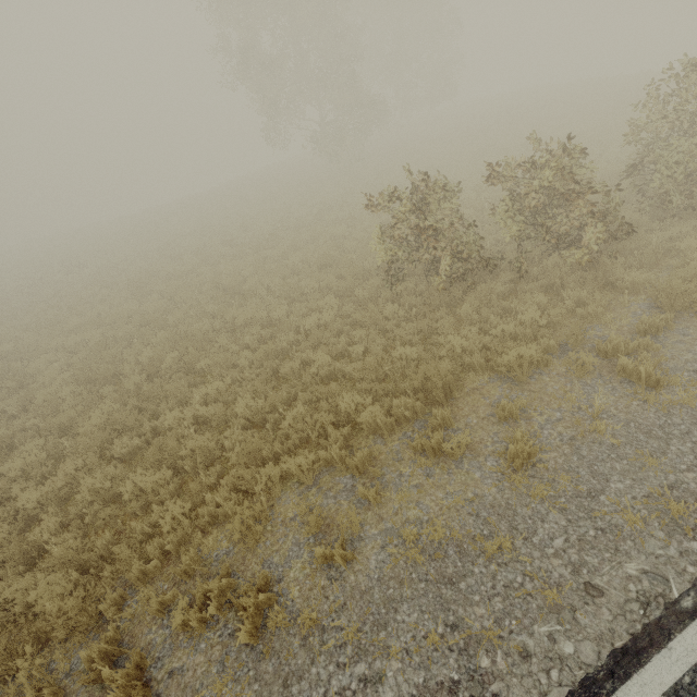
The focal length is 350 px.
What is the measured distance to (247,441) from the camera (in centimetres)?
605

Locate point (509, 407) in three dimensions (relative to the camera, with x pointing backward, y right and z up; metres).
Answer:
(-5.32, 2.45, -0.91)

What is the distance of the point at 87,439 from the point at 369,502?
6180mm

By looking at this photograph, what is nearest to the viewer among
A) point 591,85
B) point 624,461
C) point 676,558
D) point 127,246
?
point 676,558

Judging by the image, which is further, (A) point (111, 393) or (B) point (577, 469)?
(A) point (111, 393)

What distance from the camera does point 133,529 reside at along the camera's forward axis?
18.1 ft

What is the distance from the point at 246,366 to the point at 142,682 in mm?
5400

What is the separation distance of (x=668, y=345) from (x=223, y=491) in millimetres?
7565

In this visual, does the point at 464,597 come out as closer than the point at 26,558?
Yes

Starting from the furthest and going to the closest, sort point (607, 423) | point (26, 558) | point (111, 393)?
point (111, 393) > point (26, 558) > point (607, 423)

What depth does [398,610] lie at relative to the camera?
3818 mm

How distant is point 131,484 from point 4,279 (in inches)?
1257

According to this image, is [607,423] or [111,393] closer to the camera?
[607,423]

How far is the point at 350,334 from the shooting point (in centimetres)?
860

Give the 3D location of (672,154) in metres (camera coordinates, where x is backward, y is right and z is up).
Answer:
(-7.85, 7.30, 4.38)

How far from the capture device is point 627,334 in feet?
20.2

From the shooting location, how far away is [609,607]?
3381 mm

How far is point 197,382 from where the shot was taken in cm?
870

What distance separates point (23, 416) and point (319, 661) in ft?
32.7

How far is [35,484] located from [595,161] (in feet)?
63.1

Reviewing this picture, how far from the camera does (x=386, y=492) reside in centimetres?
496
